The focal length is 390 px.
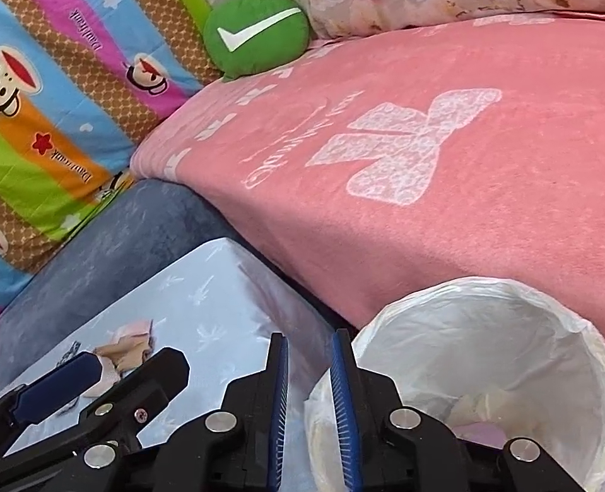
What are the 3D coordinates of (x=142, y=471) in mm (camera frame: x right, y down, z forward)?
(-35, 49, 70)

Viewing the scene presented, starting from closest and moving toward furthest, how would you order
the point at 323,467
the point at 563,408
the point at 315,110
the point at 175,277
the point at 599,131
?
the point at 323,467 → the point at 563,408 → the point at 599,131 → the point at 175,277 → the point at 315,110

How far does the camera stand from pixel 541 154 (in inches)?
14.34

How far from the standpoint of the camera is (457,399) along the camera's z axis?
418 millimetres

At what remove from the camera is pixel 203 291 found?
537mm

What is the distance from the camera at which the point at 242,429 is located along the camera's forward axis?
0.260 ft

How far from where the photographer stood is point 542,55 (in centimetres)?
50.4

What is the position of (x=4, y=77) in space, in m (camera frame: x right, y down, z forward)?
(-0.809, -0.462, 0.759)

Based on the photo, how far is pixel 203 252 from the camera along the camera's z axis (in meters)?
0.618

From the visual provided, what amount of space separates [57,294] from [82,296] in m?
0.125

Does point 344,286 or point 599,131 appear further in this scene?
point 344,286

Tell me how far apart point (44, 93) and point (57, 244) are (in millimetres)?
453

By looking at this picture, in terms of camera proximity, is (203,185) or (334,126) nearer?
(334,126)

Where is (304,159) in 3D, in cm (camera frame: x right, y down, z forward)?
(0.3, -12.9, 57.7)

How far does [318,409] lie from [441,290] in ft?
0.501

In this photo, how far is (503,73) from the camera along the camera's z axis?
0.516 meters

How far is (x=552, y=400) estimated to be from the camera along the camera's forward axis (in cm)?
31.5

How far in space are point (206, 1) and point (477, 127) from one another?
1.132m

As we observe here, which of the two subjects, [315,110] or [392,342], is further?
[315,110]

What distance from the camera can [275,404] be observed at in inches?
3.57

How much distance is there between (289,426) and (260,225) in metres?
0.387

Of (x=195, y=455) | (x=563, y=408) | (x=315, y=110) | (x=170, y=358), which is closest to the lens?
(x=195, y=455)

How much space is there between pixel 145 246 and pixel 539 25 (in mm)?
975
